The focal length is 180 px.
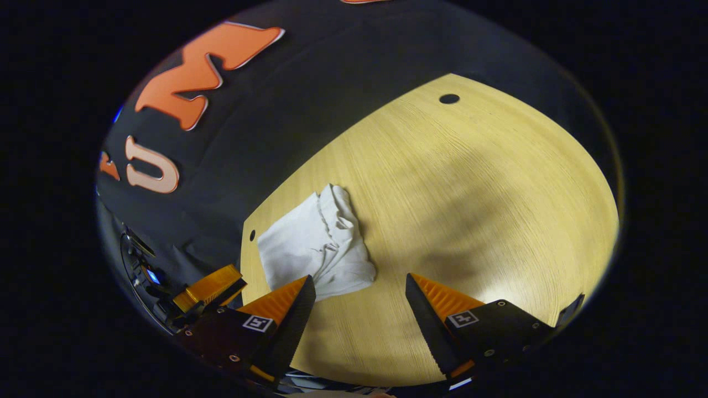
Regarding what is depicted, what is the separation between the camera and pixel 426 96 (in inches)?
15.32

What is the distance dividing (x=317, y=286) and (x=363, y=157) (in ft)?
1.126

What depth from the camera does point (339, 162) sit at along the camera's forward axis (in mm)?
474

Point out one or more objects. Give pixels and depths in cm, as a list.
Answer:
- trousers (318, 245): 31.6 cm

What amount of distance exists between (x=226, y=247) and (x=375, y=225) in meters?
0.848

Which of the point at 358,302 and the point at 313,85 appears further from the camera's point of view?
the point at 313,85

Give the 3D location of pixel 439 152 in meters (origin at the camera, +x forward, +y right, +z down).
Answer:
(0.296, 0.159, -0.110)

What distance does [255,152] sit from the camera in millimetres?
482

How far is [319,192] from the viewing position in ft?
1.536

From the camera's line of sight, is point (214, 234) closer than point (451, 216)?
No

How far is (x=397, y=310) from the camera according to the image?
217mm

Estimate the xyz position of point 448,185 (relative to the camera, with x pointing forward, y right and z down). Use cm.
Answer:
(26.0, 15.2, -3.3)

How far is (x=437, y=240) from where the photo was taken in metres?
0.234

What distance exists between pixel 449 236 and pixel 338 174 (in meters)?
0.320

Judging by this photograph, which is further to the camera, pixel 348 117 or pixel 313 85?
pixel 348 117

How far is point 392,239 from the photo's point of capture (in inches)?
11.08

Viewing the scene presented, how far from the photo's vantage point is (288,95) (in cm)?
36.4

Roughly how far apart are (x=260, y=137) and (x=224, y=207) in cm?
38.2
